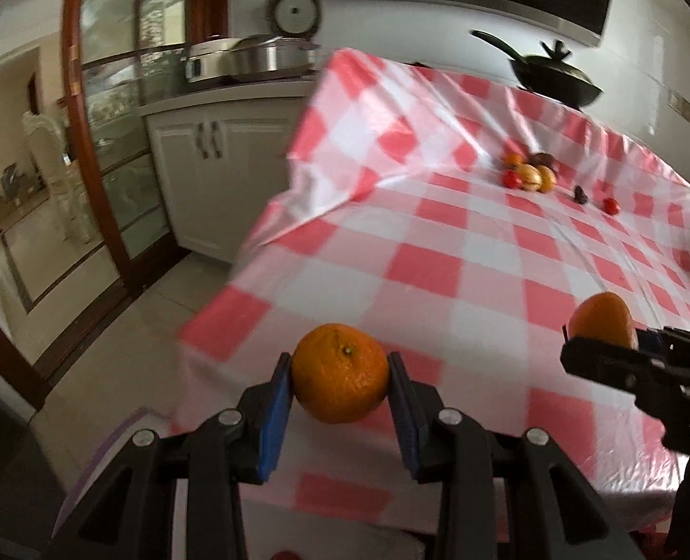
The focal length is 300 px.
orange position in the image = (341, 374)
the point at (493, 213)/the point at (108, 140) farther from lens = point at (108, 140)
depth at the steel pot at (256, 60) (centimetres) = 81
